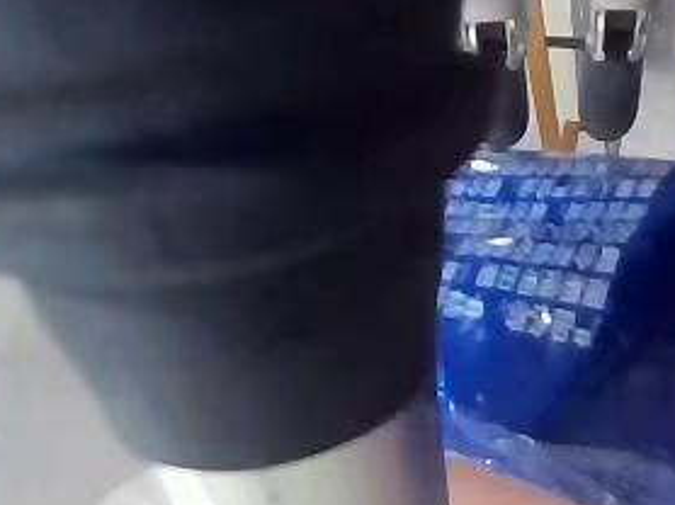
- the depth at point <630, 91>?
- 173 mm
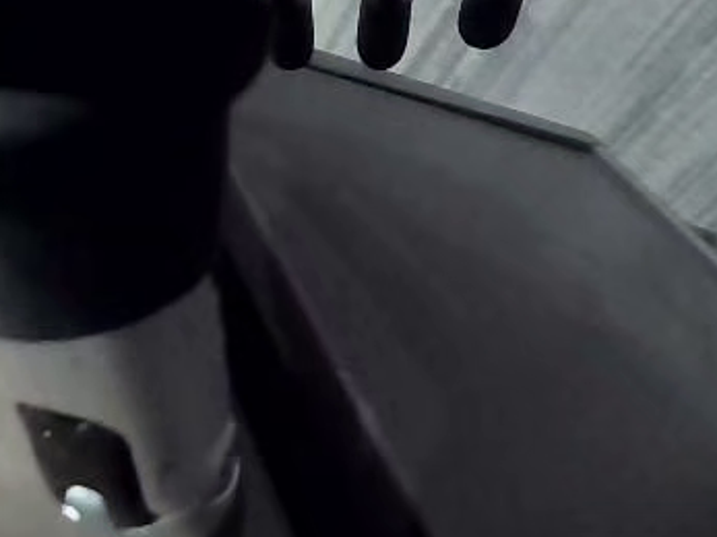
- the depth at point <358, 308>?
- 141 mm
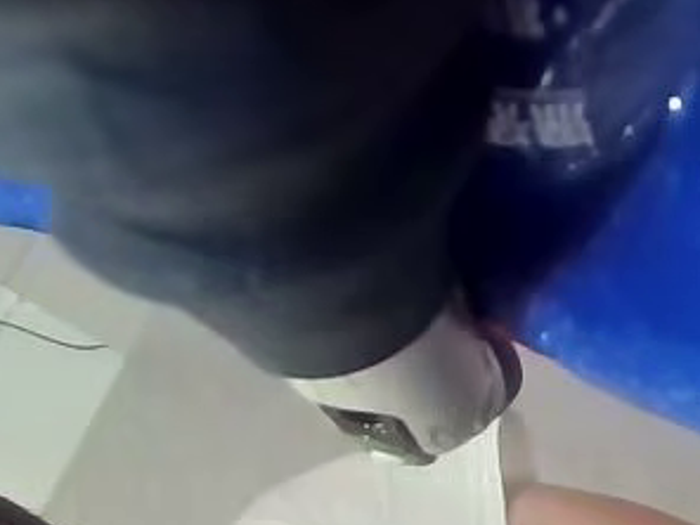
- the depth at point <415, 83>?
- 69 mm
